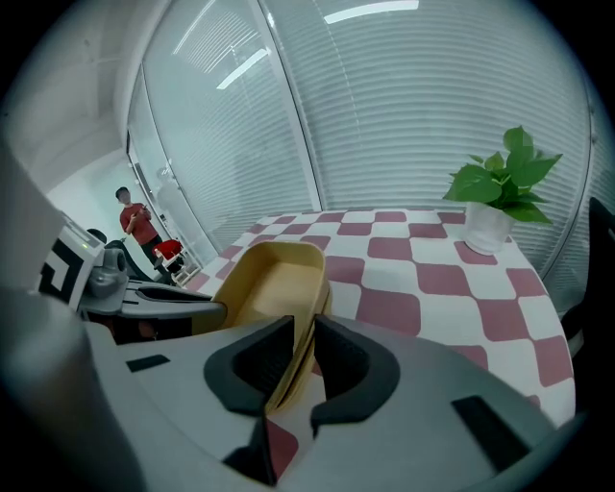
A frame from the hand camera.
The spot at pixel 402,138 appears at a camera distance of 11.5 inches.
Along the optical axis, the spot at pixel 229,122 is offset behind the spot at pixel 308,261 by 11.2 inches.
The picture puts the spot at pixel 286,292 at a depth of 6.1 inches.
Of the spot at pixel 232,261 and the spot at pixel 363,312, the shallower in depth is the spot at pixel 363,312.
